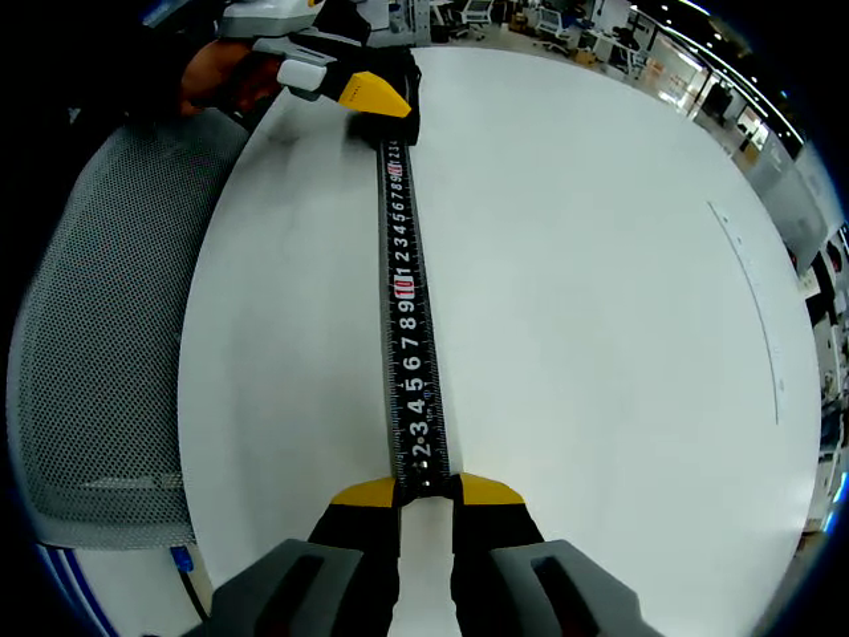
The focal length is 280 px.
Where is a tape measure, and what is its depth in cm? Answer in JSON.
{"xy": [414, 397], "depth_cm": 12.2}
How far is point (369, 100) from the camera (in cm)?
13.5
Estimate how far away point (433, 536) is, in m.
0.119
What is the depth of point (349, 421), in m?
0.136
